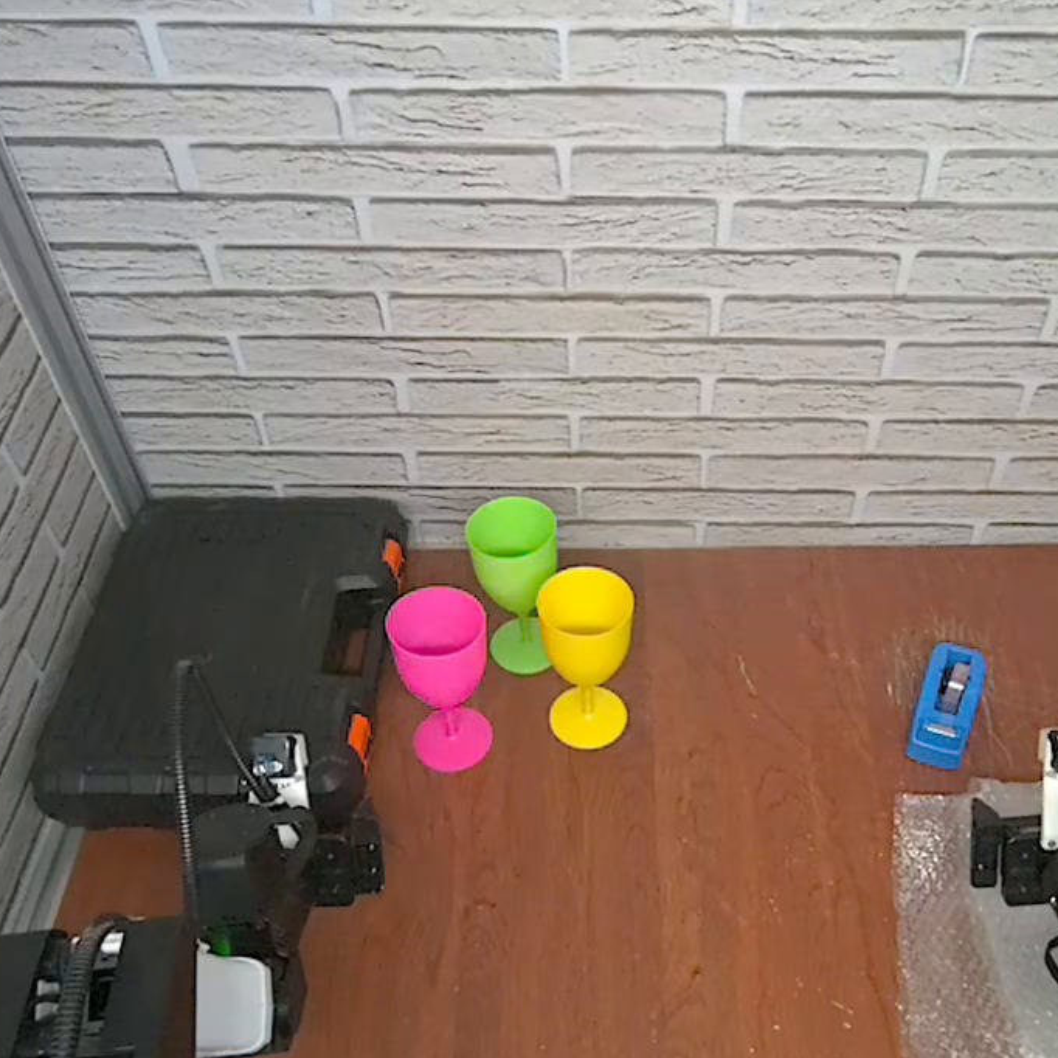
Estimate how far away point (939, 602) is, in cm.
119.4
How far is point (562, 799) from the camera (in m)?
1.03
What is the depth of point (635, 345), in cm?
107.1
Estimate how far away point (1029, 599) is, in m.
1.21
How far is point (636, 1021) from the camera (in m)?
0.91
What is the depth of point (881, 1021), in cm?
90.5
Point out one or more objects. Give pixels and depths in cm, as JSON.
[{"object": "yellow plastic wine glass", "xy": [587, 610], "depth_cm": 100.1}, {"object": "black plastic tool case", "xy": [182, 568], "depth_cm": 111.5}, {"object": "green plastic wine glass", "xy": [512, 540], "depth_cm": 104.9}, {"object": "pink plastic wine glass", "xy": [441, 644], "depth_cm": 94.1}]
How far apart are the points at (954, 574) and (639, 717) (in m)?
0.39
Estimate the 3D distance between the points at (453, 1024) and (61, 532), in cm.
60.5
